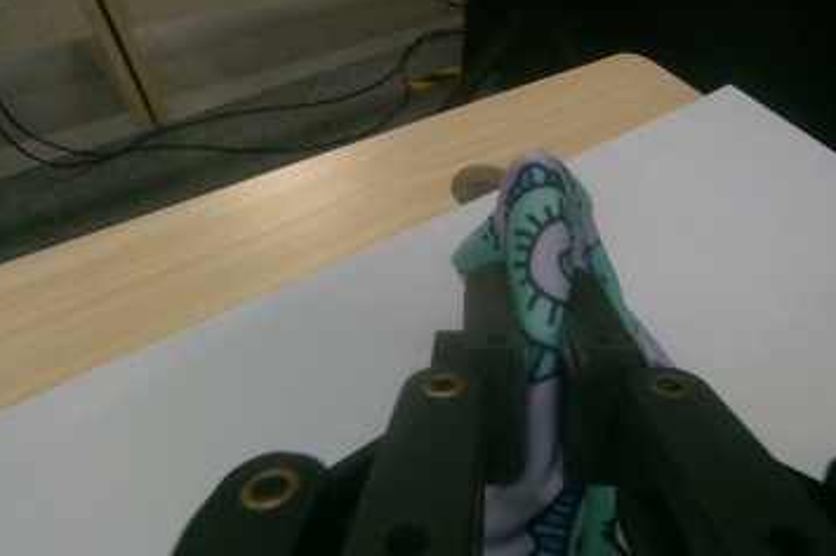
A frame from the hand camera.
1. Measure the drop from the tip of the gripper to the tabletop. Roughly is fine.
about 15 centimetres
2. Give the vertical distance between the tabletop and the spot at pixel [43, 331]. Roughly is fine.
about 0 centimetres
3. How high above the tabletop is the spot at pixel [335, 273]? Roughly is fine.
about 2 centimetres
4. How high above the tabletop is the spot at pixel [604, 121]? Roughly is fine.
about 0 centimetres
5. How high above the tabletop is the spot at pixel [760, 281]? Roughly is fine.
about 2 centimetres
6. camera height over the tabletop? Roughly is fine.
about 24 centimetres
